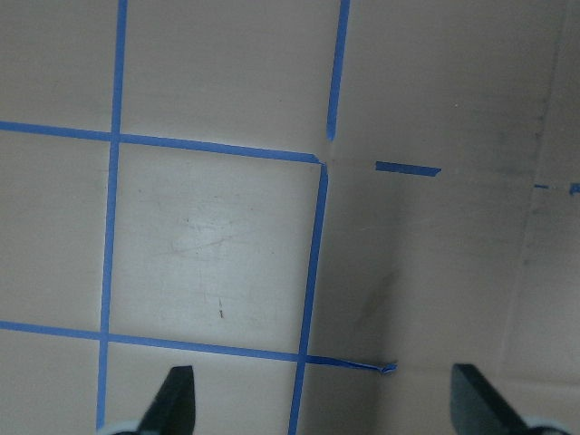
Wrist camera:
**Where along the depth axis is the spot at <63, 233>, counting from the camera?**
~487 mm

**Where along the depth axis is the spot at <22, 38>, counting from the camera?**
~458 mm

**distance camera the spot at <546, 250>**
~482 mm

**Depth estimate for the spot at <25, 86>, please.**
~465 mm

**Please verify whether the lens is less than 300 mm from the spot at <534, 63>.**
no

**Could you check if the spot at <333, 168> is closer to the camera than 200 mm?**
no

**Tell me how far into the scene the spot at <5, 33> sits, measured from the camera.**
~457 mm

